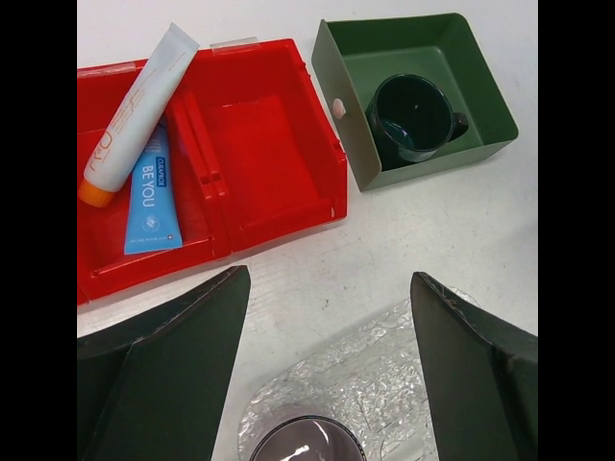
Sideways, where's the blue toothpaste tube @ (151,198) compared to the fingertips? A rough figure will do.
Left by 16 centimetres

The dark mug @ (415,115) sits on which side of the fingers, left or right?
Right

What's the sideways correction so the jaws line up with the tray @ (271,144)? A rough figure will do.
Left by 8 centimetres

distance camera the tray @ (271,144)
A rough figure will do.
42 centimetres

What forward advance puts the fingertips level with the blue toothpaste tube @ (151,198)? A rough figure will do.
15 centimetres

